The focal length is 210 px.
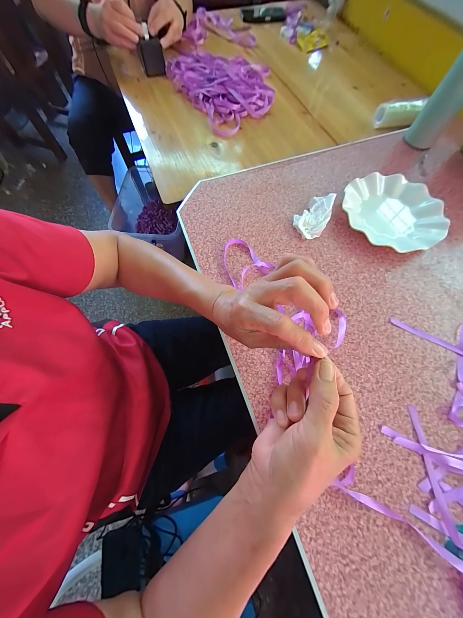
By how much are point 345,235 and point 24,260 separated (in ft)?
1.566

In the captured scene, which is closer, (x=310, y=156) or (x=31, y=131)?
(x=310, y=156)

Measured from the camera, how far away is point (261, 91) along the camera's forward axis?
0.572m

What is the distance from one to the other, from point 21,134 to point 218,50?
1.546 meters

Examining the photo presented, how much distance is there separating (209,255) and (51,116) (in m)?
2.161

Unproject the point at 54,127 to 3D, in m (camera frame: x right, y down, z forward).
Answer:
(-1.249, -1.278, 1.492)

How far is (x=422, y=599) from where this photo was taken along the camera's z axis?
0.757 ft

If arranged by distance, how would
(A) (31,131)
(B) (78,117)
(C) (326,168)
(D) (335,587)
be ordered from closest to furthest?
(D) (335,587), (C) (326,168), (B) (78,117), (A) (31,131)

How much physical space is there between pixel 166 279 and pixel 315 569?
39.1cm

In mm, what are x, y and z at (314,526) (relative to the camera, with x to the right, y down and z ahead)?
(98, 258, 251)

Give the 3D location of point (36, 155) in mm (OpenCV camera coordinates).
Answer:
(-1423, -1121, 1545)

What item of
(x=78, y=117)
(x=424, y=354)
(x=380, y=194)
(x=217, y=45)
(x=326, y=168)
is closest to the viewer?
(x=424, y=354)

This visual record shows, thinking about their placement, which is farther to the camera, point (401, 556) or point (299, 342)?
point (401, 556)

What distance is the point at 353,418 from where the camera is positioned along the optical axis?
0.183 metres

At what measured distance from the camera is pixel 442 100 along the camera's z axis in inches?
16.40

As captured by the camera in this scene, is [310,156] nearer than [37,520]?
No

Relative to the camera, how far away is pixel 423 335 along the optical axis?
13.29 inches

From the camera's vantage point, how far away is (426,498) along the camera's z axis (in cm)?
26.2

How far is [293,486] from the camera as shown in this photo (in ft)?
0.516

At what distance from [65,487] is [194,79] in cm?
93.3

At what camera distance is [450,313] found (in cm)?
35.1

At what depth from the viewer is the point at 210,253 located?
390 mm

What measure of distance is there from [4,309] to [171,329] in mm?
340
